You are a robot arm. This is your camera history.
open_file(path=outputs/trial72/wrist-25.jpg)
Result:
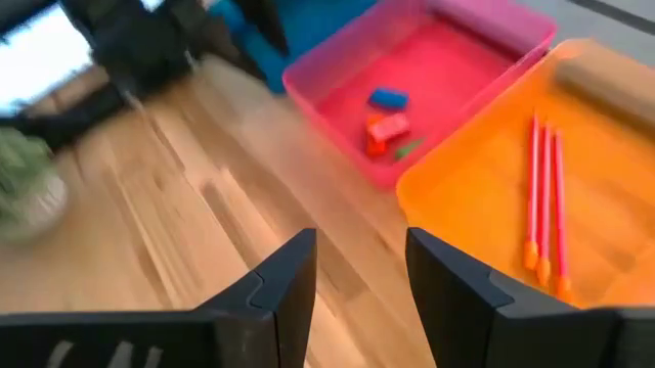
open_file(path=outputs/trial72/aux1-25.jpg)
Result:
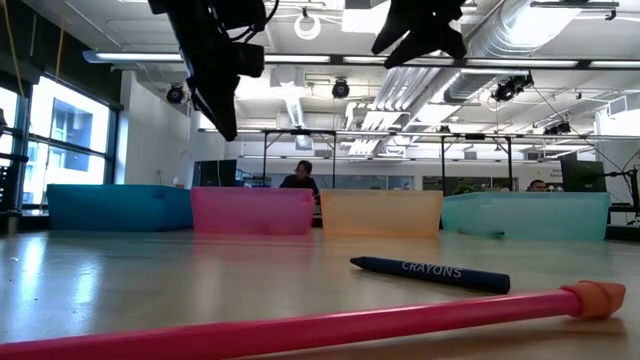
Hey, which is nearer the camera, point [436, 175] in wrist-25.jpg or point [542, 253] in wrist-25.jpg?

The nearer to the camera, of point [436, 175] in wrist-25.jpg and point [542, 253] in wrist-25.jpg, is point [542, 253] in wrist-25.jpg.

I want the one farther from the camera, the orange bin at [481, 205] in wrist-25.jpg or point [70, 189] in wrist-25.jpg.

Seen from the camera, of the orange bin at [481, 205] in wrist-25.jpg and point [70, 189] in wrist-25.jpg the further one is point [70, 189] in wrist-25.jpg.

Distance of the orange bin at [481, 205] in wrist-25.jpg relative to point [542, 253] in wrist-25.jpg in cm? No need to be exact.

The real-world distance between point [542, 253] in wrist-25.jpg and the orange bin at [481, 205] in wrist-25.jpg is approximately 7 centimeters.

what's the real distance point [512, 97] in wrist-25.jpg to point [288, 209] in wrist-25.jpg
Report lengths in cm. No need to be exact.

distance from point [512, 97] in wrist-25.jpg to point [288, 209] in wrist-25.jpg is roughly 27 centimeters

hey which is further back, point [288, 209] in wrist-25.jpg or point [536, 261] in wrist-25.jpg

In terms of distance to the camera, between point [288, 209] in wrist-25.jpg and point [536, 261] in wrist-25.jpg the larger belongs to point [288, 209] in wrist-25.jpg.

